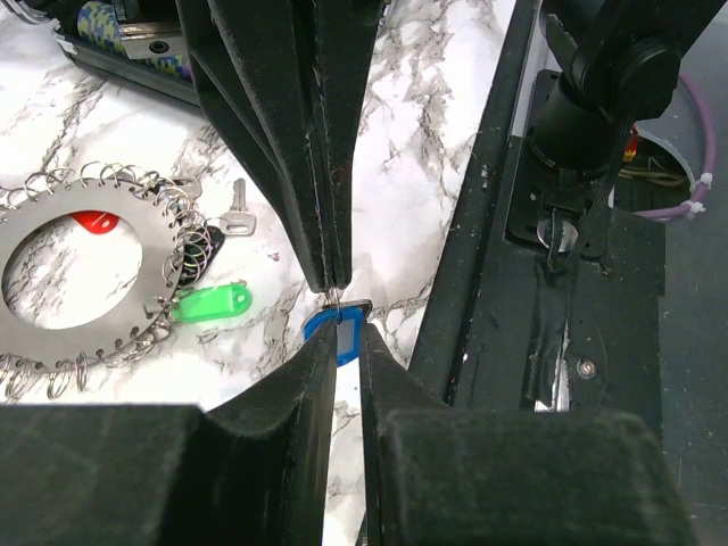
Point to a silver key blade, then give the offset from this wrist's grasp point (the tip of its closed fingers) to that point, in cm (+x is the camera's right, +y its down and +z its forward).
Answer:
(239, 214), offset (-8.5, -6.5, 17.1)

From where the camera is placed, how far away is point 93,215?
12.20 inches

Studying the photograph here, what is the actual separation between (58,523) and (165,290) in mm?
272

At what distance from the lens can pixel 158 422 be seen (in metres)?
0.03

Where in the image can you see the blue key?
(347, 330)

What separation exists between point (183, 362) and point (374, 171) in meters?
0.20

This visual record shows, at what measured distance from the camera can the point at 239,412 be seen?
0.08 m

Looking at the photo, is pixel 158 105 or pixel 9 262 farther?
pixel 158 105

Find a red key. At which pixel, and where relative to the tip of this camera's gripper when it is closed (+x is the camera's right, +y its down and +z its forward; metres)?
[91,223], offset (-0.186, -0.057, 0.159)

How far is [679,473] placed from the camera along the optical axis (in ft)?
0.81

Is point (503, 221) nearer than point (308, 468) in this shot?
No

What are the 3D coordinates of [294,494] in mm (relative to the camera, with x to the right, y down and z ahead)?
(-12, 35, 71)

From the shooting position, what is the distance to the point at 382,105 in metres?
0.39

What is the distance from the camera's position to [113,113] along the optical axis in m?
0.36

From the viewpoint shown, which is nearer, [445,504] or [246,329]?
[445,504]

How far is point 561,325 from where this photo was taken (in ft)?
0.95

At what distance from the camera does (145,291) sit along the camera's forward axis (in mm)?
278

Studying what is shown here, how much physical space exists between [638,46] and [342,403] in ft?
0.84

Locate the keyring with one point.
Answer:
(68, 341)

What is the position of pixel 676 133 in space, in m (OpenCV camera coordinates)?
(0.271, -0.127, 0.386)

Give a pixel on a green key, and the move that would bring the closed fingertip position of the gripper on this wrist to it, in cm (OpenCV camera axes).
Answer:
(212, 304), offset (-9.1, -0.2, 13.0)

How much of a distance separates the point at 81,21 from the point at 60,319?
25.1cm

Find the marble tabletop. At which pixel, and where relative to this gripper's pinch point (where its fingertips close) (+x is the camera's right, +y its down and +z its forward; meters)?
(397, 137), offset (0.032, -0.135, 0.219)
